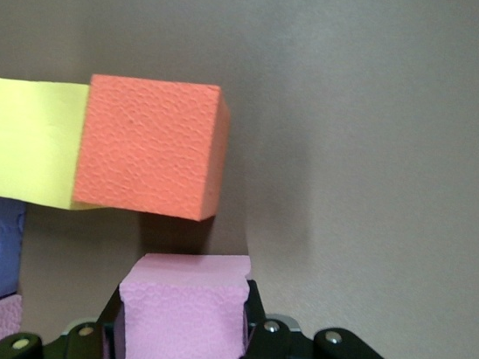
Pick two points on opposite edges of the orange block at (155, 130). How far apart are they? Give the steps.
Physical size ≈ 5.8 cm
Edge pixels: (144, 210), (162, 81)
Size in the image = √((162 − 144)² + (210 − 81)²) = 130 px
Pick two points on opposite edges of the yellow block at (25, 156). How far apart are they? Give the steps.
Physical size ≈ 5.7 cm
Edge pixels: (22, 199), (31, 82)
Size in the image = √((31 − 22)² + (199 − 82)²) = 117 px
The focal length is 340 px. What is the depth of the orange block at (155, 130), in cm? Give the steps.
Distance = focal length × physical size / size in the image = 340 × 5.8 / 130 = 15.2 cm
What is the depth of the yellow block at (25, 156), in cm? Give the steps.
Distance = focal length × physical size / size in the image = 340 × 5.7 / 117 = 16.6 cm
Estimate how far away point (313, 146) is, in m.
0.198
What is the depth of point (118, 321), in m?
0.127
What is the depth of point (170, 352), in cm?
13.4
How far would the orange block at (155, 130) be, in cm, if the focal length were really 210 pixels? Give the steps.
Distance = focal length × physical size / size in the image = 210 × 5.8 / 130 = 9.4 cm
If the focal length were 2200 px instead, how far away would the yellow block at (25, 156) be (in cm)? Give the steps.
Distance = focal length × physical size / size in the image = 2200 × 5.7 / 117 = 107.2 cm
